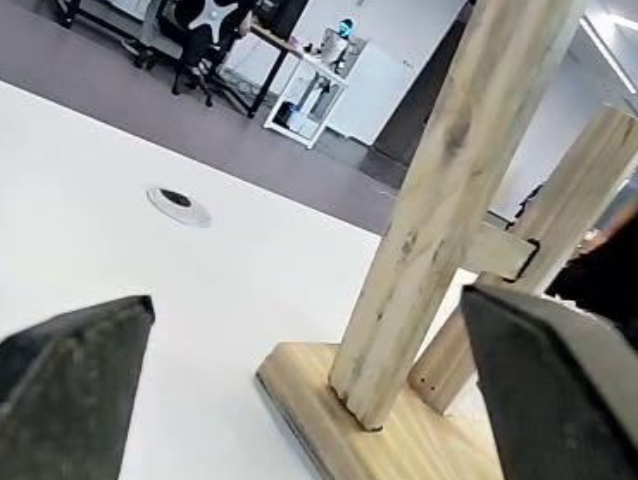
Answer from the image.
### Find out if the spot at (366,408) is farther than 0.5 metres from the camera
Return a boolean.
false

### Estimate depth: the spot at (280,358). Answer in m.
0.31 metres

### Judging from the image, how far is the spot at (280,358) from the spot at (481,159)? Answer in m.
0.16 metres

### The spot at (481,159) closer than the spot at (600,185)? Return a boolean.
true

